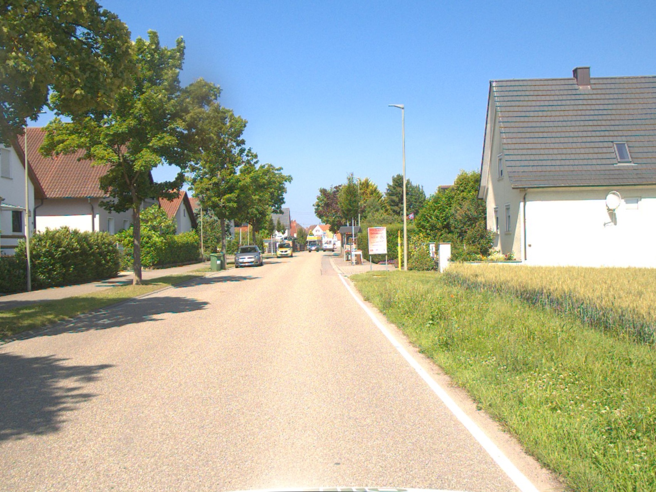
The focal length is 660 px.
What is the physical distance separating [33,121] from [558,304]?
11747 mm

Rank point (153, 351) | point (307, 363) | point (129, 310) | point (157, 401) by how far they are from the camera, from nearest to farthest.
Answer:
point (157, 401) → point (307, 363) → point (153, 351) → point (129, 310)

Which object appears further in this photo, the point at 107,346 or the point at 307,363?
the point at 107,346

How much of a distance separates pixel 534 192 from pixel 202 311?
22293 mm

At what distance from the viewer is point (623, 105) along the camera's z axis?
1400 inches

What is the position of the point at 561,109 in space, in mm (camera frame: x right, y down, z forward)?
(12495, -6969, 35608)

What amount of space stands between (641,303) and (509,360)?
4.14m

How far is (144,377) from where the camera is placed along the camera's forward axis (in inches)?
298

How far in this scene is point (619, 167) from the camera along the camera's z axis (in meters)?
33.5

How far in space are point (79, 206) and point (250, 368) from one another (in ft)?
124

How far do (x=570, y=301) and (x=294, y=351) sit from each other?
559 centimetres

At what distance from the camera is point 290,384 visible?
724 centimetres

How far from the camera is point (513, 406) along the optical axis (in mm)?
5980

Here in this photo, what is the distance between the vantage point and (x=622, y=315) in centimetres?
1009

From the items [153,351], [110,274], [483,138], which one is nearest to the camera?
[153,351]

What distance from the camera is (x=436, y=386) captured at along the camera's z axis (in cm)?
736

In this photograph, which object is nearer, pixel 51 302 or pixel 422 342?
pixel 422 342

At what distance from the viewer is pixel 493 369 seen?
7477mm

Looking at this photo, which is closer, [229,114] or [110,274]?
[110,274]

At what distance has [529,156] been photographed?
34003mm

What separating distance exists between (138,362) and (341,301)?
9571mm

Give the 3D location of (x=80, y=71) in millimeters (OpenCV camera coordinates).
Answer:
(-4485, -3011, 11951)

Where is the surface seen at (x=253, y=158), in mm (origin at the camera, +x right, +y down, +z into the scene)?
(-5772, -6533, 51584)
